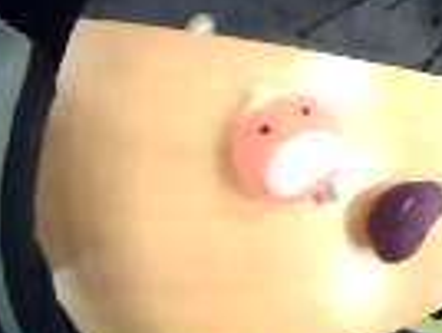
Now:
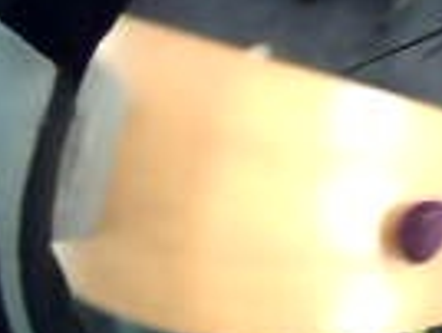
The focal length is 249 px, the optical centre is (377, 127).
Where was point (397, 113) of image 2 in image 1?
[348, 79]
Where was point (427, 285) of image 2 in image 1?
[411, 282]
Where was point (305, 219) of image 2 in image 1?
[239, 239]
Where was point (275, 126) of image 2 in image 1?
[179, 122]
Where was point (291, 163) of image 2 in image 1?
[208, 168]
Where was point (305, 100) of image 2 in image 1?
[216, 79]
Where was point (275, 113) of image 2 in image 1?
[177, 104]
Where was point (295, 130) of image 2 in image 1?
[207, 122]
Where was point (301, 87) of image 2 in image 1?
[210, 61]
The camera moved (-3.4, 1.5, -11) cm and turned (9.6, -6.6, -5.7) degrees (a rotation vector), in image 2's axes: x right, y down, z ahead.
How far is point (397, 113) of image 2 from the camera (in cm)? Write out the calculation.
Same point in image 1: (348, 79)
Lens distortion: small
Corrected for the turn = (348, 79) rotated by (-9.6, 6.6, 5.7) degrees = (380, 120)
Parallax in x = 380 - 397 = -17 px
Pixels from centre = 380 - 377 = 3 px
Depth = (focal length * move right - pixels from centre * move ahead) / parallax = (249 * (-3.4) - 3 * (-11)) / (-17) = (-846.6 - (-33)) / (-17) = -813.6 / (-17) = 47.9 cm
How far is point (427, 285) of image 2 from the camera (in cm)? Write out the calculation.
Same point in image 1: (411, 282)
Lens distortion: too large to triangulate
Depth by eye: about 41.2 cm
